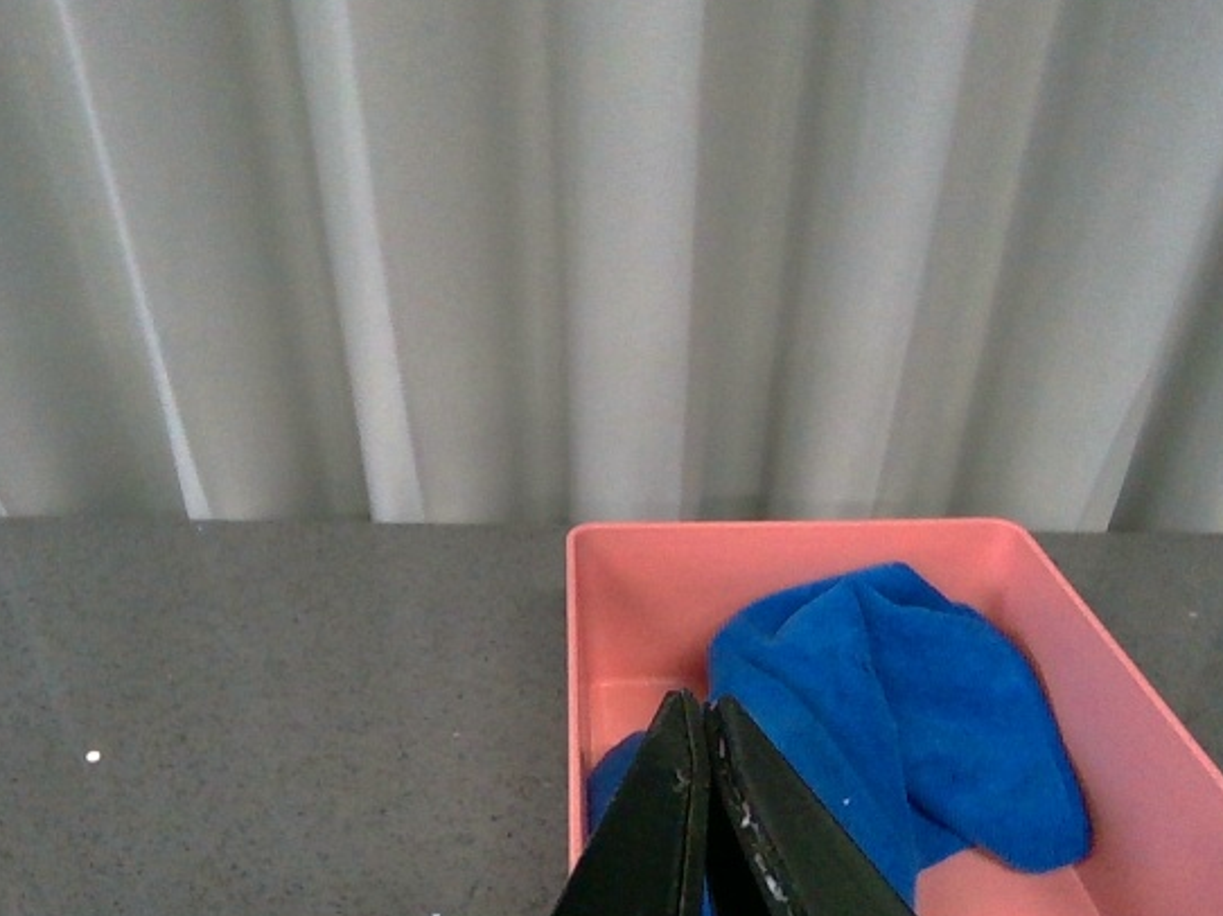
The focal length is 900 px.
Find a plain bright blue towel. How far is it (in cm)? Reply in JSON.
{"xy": [899, 723], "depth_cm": 43.4}
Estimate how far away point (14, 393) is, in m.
0.627
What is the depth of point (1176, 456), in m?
0.669
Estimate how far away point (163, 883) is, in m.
0.404
